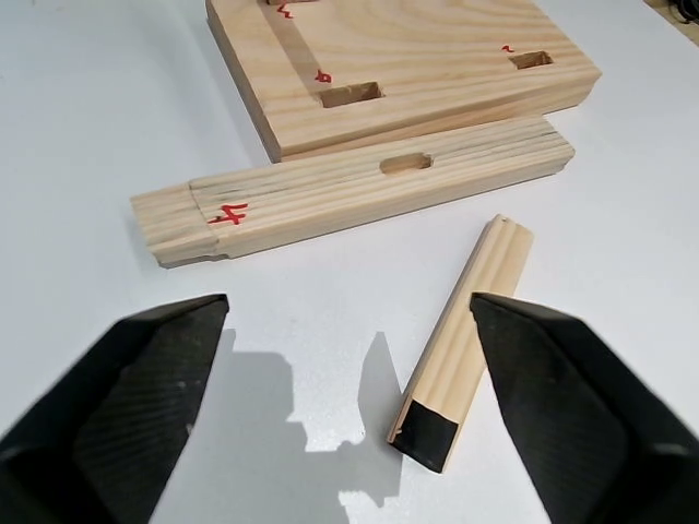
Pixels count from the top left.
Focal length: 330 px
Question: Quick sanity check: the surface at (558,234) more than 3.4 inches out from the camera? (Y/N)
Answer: Y

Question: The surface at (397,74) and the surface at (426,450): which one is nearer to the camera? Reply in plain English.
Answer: Looks like the surface at (426,450).

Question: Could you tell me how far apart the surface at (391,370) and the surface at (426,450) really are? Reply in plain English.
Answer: It's about 1.4 inches.

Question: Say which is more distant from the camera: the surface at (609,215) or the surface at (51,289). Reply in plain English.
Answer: The surface at (609,215), by depth.

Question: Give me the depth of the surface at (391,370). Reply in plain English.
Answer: About 6.2 inches from the camera.

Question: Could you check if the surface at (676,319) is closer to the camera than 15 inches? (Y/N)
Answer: Y

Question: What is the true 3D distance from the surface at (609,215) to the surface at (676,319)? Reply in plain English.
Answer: ~2.8 inches

